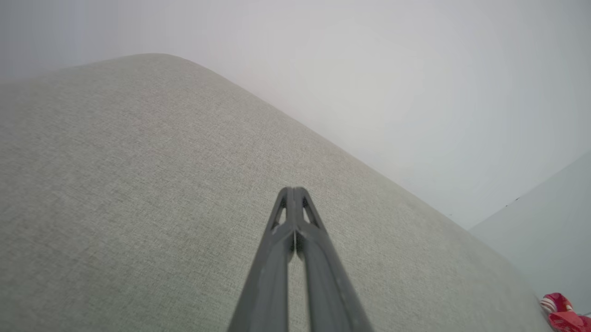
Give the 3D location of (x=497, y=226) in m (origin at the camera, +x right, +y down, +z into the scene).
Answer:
(0.758, 0.258, 0.813)

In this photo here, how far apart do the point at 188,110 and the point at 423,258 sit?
385 mm

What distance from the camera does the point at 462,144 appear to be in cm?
62.9

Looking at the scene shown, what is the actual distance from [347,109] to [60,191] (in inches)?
22.95

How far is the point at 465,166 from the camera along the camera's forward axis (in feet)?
2.18

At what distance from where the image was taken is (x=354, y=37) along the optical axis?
52.6 cm

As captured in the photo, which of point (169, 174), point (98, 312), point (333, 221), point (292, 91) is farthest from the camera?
point (292, 91)

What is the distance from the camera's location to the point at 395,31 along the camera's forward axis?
1.657ft

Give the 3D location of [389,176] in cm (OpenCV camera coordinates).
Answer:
(30.0, 5.9, 71.5)

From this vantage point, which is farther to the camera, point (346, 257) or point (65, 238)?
point (346, 257)

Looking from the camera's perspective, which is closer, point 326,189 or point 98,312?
point 98,312

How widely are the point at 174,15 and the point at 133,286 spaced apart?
62.9cm

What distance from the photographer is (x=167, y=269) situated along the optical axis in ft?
0.53

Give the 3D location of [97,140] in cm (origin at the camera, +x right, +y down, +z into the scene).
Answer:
(-18.3, -1.6, 20.4)

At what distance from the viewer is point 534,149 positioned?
1.995 feet

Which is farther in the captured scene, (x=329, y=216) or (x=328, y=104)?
(x=328, y=104)

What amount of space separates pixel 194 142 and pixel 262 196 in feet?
0.34

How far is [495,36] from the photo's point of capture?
475 mm

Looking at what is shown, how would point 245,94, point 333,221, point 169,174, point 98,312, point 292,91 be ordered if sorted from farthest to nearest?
point 292,91, point 245,94, point 333,221, point 169,174, point 98,312

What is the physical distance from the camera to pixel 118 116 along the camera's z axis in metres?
0.24

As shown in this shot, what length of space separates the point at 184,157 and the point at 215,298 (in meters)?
0.14

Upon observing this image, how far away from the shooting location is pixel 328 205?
292 millimetres

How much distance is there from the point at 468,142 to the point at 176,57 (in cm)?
76.4
